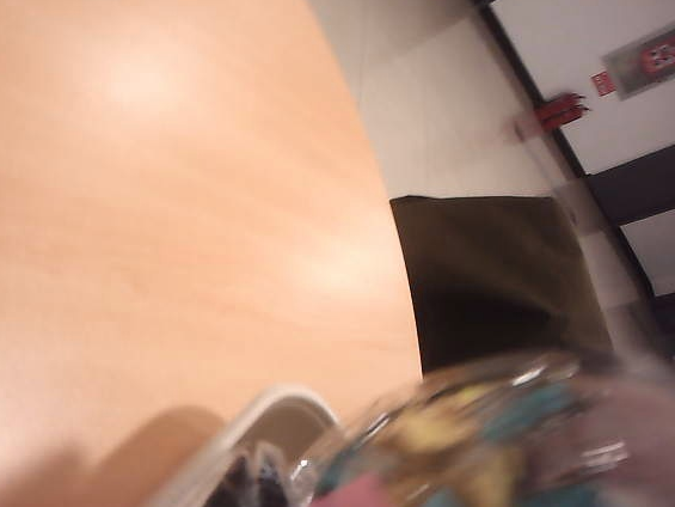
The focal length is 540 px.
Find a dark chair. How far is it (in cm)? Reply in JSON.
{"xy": [495, 273], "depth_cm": 65.9}
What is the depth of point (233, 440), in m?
0.202
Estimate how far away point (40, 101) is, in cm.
23.4
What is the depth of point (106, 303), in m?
0.229
